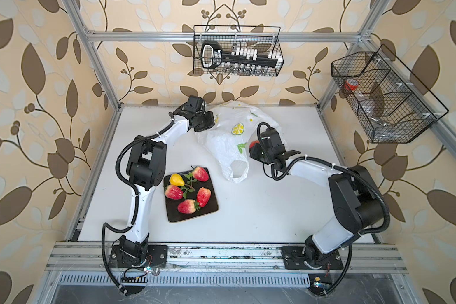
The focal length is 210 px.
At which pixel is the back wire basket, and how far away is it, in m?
(220, 54), 0.852 m
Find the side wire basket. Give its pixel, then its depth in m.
(392, 106), 0.739 m
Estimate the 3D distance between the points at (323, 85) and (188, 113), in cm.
81.6
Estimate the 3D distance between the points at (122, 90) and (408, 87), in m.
1.236
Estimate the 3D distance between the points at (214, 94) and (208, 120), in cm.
34.2
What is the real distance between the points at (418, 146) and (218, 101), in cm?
85.7
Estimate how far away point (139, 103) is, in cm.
127.5
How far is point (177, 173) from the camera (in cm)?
93.5
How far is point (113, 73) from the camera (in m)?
1.111
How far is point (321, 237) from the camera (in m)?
0.616
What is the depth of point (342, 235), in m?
0.534
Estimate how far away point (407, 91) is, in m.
0.696
